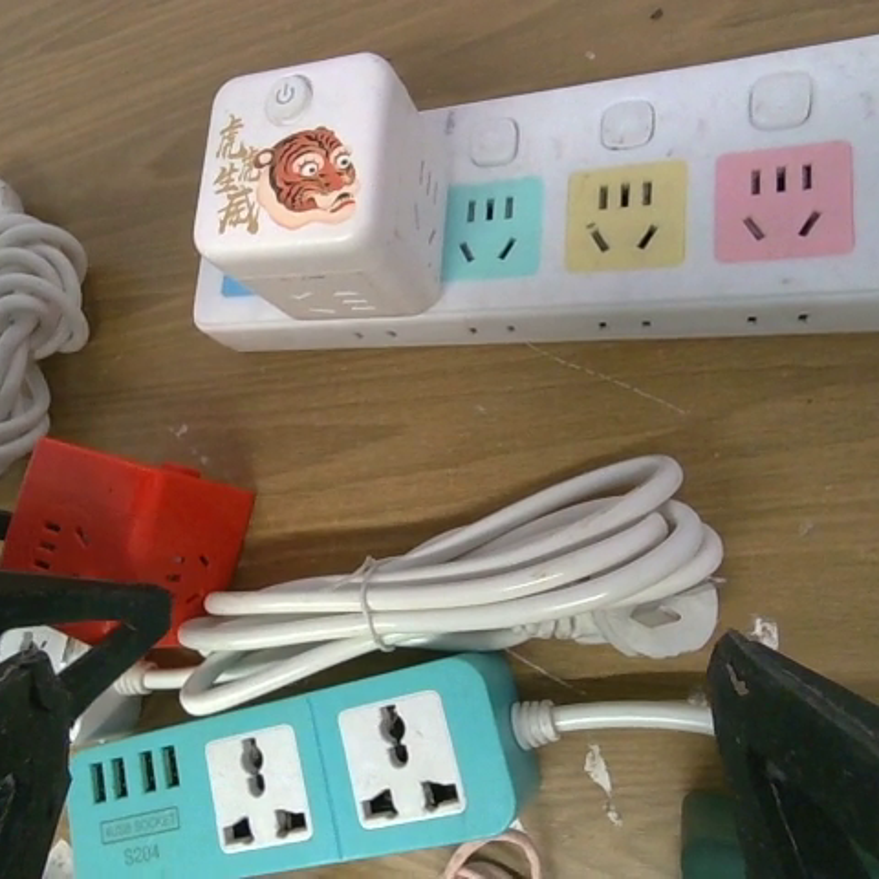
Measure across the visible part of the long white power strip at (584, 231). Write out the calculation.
True span ≈ 8.0 cm
Endpoints: (579, 87), (589, 340)
Span in pixels = sqrt((589 - 579)^2 + (340 - 87)^2) = 253 px
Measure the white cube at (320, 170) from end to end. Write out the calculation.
True span ≈ 7.4 cm
Endpoints: (320, 63), (320, 317)
Span in pixels = 317 - 63 = 254 px
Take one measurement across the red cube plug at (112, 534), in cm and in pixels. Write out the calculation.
True span ≈ 7.7 cm
Endpoints: (18, 500), (230, 577)
Span in pixels = sqrt((230 - 18)^2 + (577 - 500)^2) = 226 px
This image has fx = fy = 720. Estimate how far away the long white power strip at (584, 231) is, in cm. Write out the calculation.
Distance from the camera = focal length * true span / span in pixels = 720 * 8.0 / 253 = 22.8 cm
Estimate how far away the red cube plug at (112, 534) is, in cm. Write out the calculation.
Distance from the camera = focal length * true span / span in pixels = 720 * 7.7 / 226 = 24.5 cm
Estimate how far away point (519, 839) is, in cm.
20.8
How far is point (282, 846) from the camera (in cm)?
21.5
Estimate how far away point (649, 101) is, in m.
0.217
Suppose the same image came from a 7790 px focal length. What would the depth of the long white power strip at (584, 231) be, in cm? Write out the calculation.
Distance from the camera = focal length * true span / span in pixels = 7790 * 8.0 / 253 = 246.3 cm
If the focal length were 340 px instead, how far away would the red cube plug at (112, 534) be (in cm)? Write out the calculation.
Distance from the camera = focal length * true span / span in pixels = 340 * 7.7 / 226 = 11.6 cm
